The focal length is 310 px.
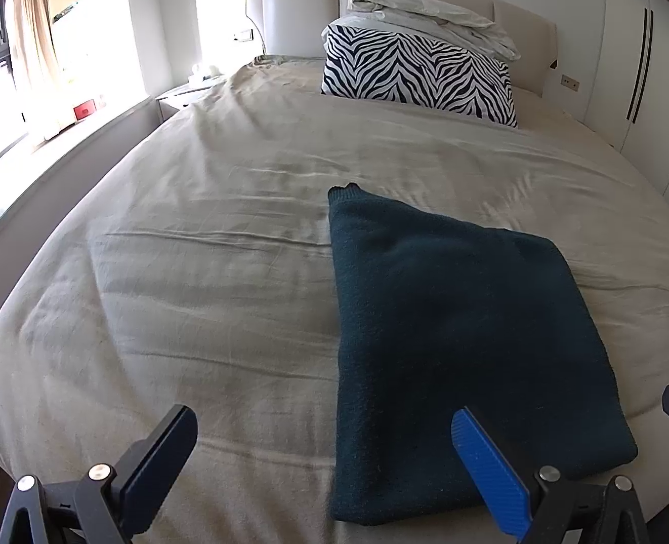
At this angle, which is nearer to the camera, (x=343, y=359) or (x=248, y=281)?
(x=343, y=359)

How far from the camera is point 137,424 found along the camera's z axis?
0.176 m

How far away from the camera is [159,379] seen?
0.669 ft

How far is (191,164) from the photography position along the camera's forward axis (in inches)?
17.85

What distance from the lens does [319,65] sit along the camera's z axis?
1.254 metres

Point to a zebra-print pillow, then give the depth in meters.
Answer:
(419,74), 0.754 meters

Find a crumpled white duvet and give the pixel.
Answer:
[429,16]

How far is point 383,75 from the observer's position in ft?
2.511

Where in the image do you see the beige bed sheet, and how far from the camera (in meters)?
[201, 279], 0.276 meters

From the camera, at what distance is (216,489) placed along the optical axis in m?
0.151

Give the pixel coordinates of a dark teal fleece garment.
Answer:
(454,350)

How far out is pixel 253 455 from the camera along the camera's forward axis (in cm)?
17.1

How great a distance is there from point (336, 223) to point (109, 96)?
2336 millimetres

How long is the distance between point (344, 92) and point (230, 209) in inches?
26.06

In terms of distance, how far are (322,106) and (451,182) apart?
43.2 cm

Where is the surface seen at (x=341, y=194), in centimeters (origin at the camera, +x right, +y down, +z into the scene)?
(0.8, -8.4, 32.7)

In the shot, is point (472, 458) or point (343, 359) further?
point (343, 359)

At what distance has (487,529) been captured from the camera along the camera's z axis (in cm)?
13.0

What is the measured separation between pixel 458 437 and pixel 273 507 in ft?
0.422

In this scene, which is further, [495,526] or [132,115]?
[132,115]

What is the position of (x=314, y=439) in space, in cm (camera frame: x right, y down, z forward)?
(-1.3, 10.8, 18.0)
